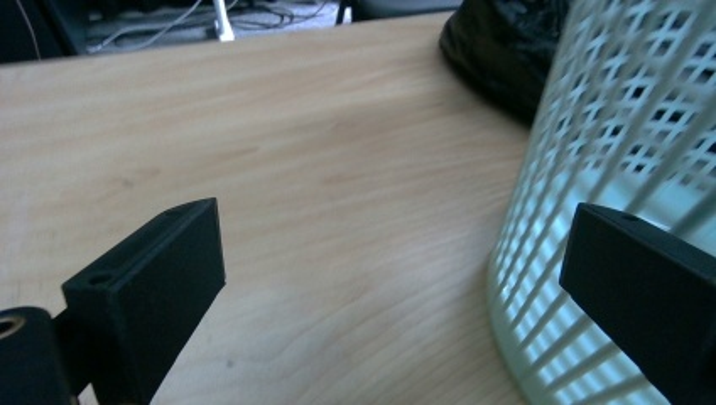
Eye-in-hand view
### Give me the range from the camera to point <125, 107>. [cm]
31.2

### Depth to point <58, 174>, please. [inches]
10.0

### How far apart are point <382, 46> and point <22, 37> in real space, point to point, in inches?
47.1

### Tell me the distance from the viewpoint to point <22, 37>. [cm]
103.8

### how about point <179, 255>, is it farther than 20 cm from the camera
No.

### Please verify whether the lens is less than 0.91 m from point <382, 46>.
Yes.

